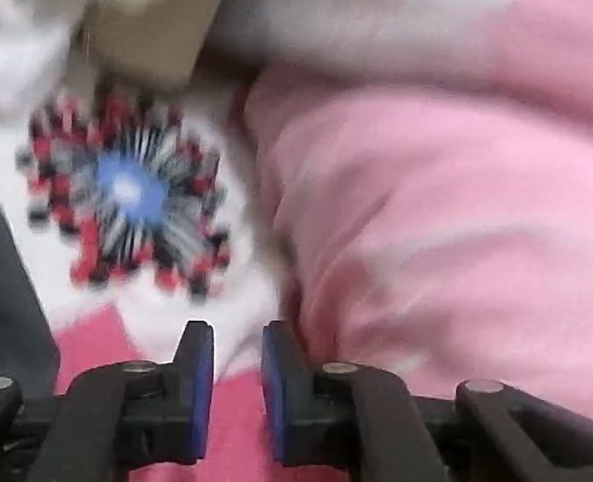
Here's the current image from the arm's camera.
From the camera, how far is the point at 545,107? In millimetres, please.
about 216 mm
What's the z-distance of the point at 400,18 from the camera? In millimetres, please.
about 238 mm
I need to know: is the point at 503,166 over 94 mm from the camera?
yes
hey which is further back, the point at 382,478 or the point at 556,180
the point at 556,180
Find the depth of the point at 486,45. In millimetres, please.
about 223 mm
Distance, the point at 486,45 to the point at 503,166? In millimetres, please.
about 44 mm
Next, the distance between the point at 556,180 and the point at 545,107. In millimetres, please.
about 26 mm
Measure how far the point at 400,18 and the point at 382,478 are from each other. In millimetres, please.
about 204 mm
